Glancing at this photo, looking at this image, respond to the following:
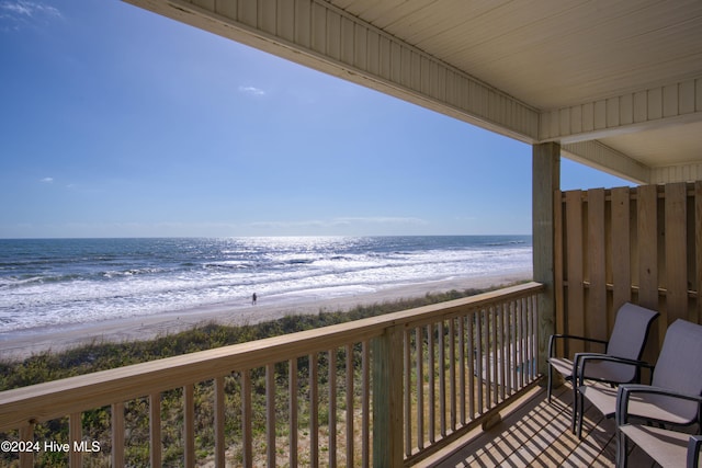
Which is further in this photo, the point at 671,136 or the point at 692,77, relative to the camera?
the point at 671,136

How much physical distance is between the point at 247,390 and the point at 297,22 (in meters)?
1.71

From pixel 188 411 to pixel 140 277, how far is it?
59.5 ft

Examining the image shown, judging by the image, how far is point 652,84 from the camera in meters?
2.69

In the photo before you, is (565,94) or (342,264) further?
(342,264)

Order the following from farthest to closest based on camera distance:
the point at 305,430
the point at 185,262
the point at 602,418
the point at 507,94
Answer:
the point at 185,262
the point at 305,430
the point at 507,94
the point at 602,418

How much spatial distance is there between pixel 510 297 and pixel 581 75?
1803 millimetres

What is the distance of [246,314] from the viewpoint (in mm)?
10609

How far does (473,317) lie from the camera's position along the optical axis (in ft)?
7.75

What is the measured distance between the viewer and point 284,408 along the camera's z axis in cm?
482

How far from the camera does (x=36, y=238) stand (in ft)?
104

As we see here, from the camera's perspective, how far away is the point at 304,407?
454cm

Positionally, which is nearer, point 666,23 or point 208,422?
point 666,23

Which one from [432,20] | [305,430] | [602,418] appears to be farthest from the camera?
[305,430]

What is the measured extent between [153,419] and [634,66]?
3494mm

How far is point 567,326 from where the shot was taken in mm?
3160

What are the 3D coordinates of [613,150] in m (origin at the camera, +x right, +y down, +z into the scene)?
(3.65, -1.16, 4.64)

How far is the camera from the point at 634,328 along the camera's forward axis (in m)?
2.49

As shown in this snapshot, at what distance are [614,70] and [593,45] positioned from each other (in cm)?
51

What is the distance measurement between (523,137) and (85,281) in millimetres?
18564

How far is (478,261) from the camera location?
22.8m

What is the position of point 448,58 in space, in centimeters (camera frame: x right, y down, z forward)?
(69, -124, 237)

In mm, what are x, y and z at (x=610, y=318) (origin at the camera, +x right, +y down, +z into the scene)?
(2270, 739, 2922)
